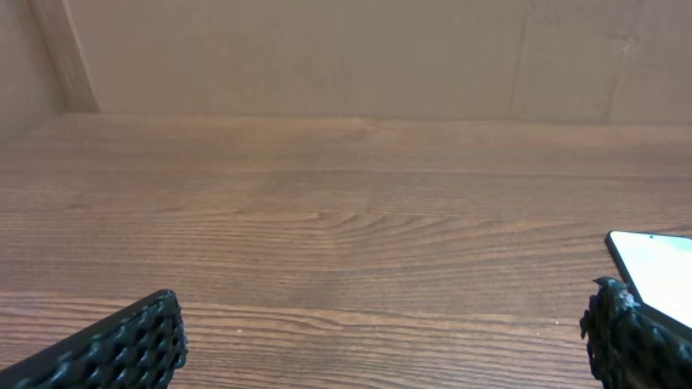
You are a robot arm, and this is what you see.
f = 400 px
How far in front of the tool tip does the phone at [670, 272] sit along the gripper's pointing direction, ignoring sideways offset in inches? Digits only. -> 7
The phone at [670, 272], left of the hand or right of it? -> right
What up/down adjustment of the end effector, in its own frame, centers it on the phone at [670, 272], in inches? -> down: 6
